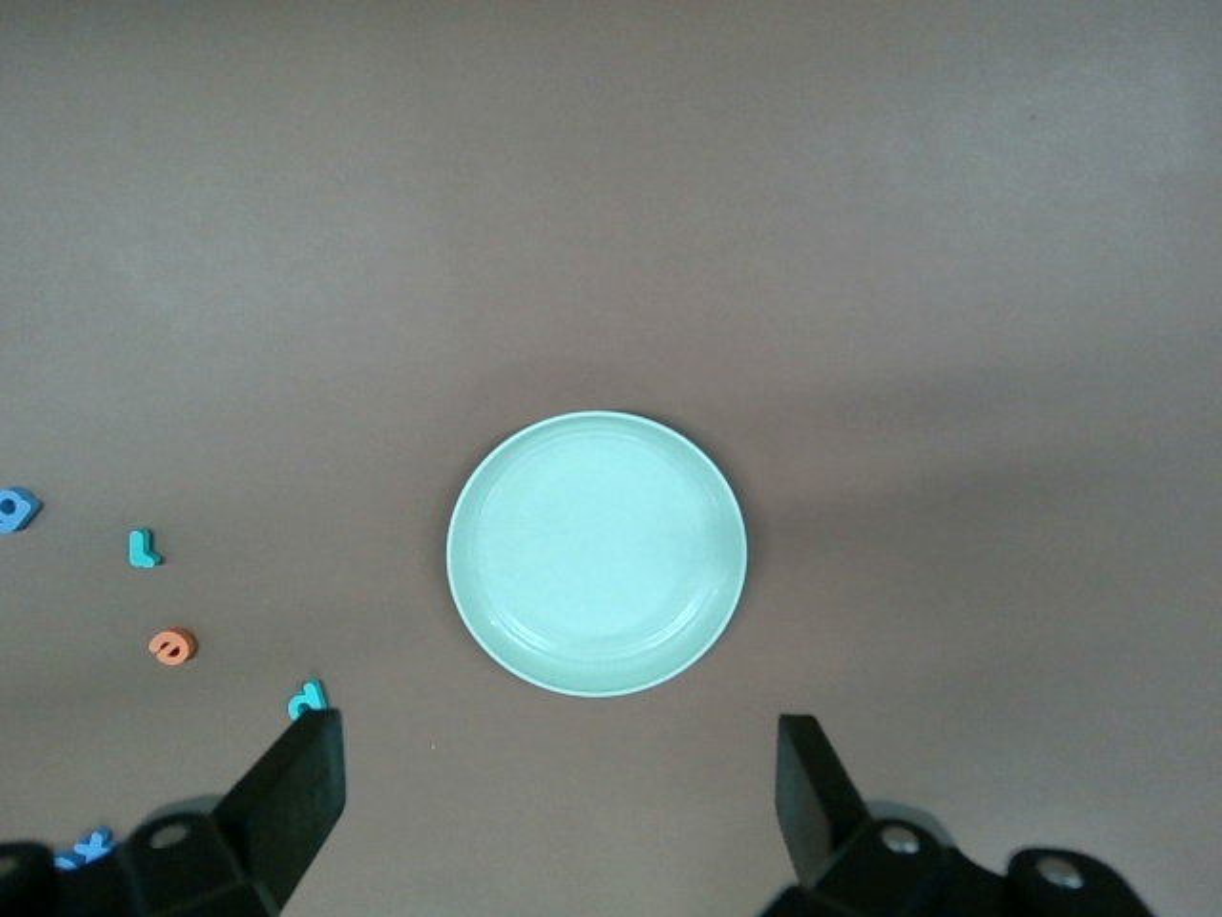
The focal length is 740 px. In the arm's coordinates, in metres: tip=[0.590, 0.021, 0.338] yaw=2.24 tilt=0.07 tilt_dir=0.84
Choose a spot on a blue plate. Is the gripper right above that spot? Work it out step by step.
Blue plate: at (596, 549)
Where the gripper would land: (588, 460)
Gap right in the picture ≈ 0.004 m
Gap up in the picture ≈ -0.062 m
Picture right, in the arm's axes = (cos(yaw), sin(yaw)) = (cos(2.24), sin(2.24)) = (-0.620, 0.784)
Picture up, in the arm's axes = (-sin(yaw), cos(yaw)) = (-0.784, -0.620)
Move = gap right * picture right + gap up * picture up = 0.004 * (-0.620, 0.784) + (-0.062) * (-0.784, -0.620) = (0.046, 0.042) m
Goal = tip + move = (0.590, 0.021) + (0.046, 0.042) = (0.636, 0.063) m
Length of the move = sqrt(0.046^2 + 0.042^2) = 0.062 m
Lined up (within 0.02 m)? 0.062 >= 0.02, so no
